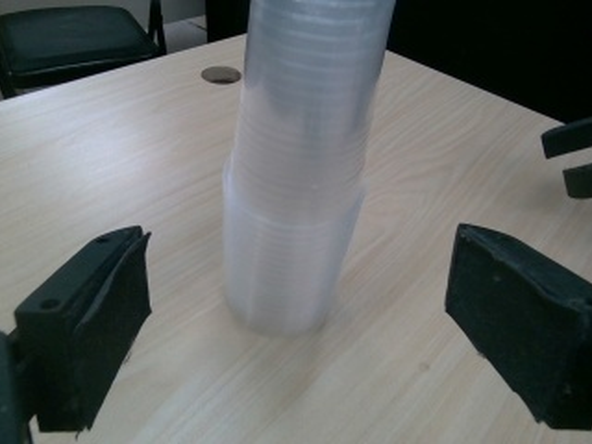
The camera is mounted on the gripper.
Prompt: Work out whether pixel [396, 117] or pixel [370, 108] is the more distant one.
Response: pixel [396, 117]

Prompt: From the camera's viewpoint, is pixel [505, 163] closer in than pixel [248, 333]?
Response: no

Prompt: Quick one: depth of pixel [34, 276] (centimetres)?
Response: 25

